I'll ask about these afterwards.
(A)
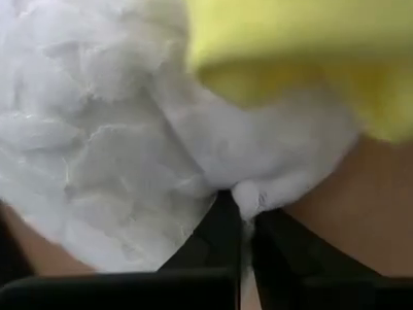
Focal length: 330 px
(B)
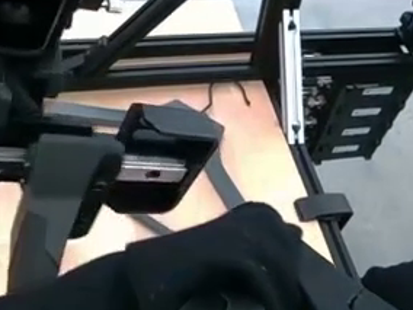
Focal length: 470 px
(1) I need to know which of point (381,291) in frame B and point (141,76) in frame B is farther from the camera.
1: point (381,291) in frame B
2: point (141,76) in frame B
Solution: 1
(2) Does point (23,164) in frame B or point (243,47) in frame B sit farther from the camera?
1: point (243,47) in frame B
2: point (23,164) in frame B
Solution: 1
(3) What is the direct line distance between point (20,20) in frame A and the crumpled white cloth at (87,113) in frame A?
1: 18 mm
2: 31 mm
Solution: 2
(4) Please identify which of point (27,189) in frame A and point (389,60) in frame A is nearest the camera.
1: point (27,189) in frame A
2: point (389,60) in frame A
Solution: 2
